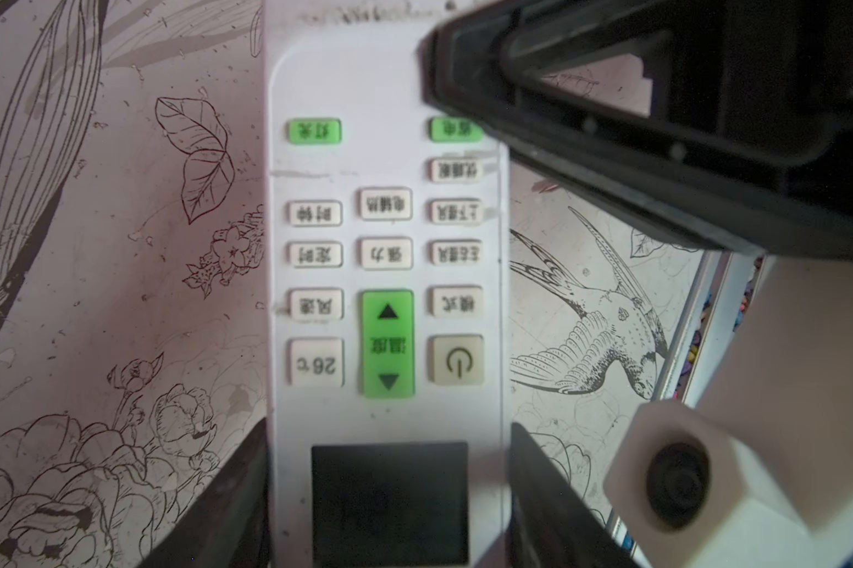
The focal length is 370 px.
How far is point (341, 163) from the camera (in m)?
0.080
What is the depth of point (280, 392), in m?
0.080
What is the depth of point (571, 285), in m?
0.245
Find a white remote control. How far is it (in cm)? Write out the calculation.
Pixel: (385, 253)
Opposite edges: (267, 252), (507, 248)
Apparent size = √((507 − 267)² + (252 − 248)²) = 240 px
Real size ≈ 5.2 cm
Depth = focal length × real size ÷ apparent size = 370 × 5.2 ÷ 240 = 8.0 cm
